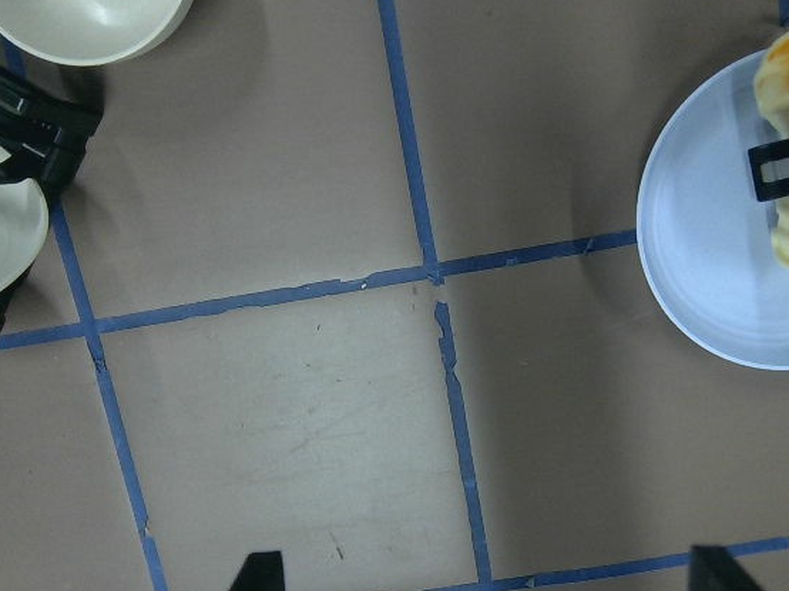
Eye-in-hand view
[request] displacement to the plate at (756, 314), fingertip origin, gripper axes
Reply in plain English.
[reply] From the current fingertip position, the plate at (756, 314) is reached by moving 20.4 centimetres to the right, 3.4 centimetres up and 28.8 centimetres forward.
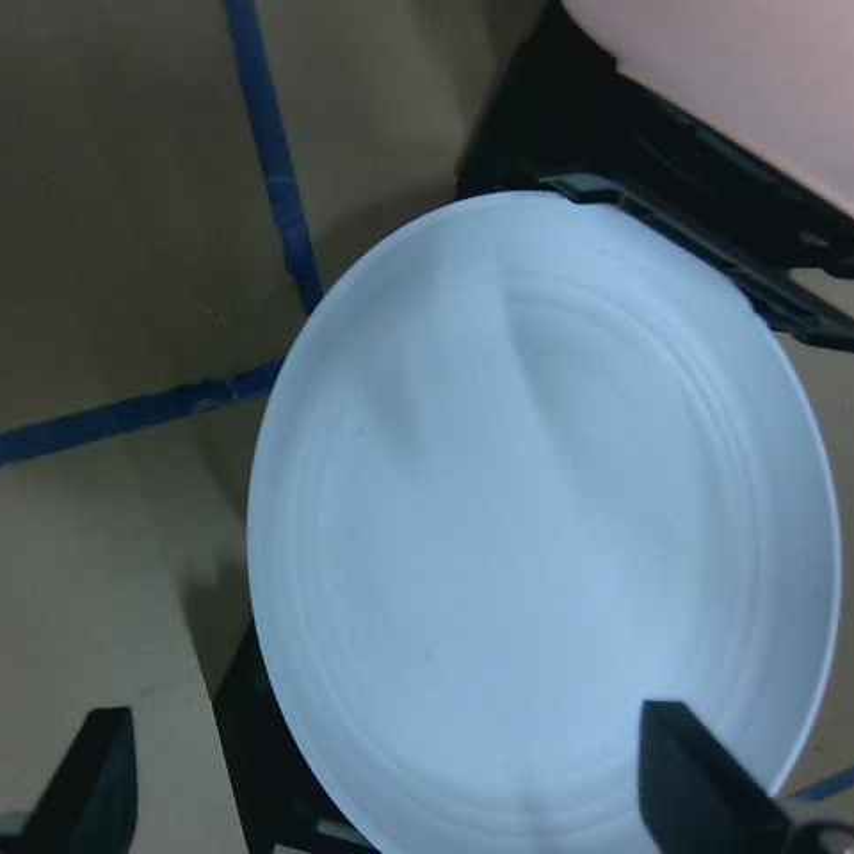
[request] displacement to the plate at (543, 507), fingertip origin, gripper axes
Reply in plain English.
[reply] From the current fingertip position, the plate at (543, 507) is reached by moving 6.1 centimetres to the right, 2.0 centimetres up and 11.2 centimetres forward.
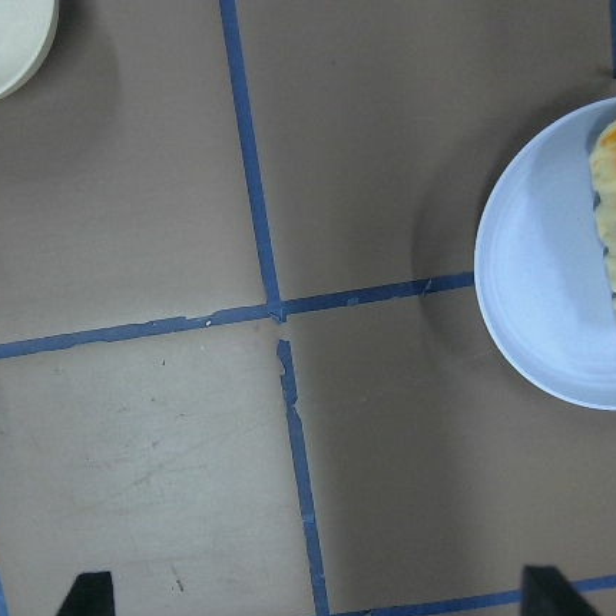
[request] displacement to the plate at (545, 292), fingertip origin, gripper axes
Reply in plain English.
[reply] From the current fingertip position, the plate at (545, 292) is reached by moving 17.7 centimetres to the right, 6.0 centimetres up and 29.9 centimetres forward.
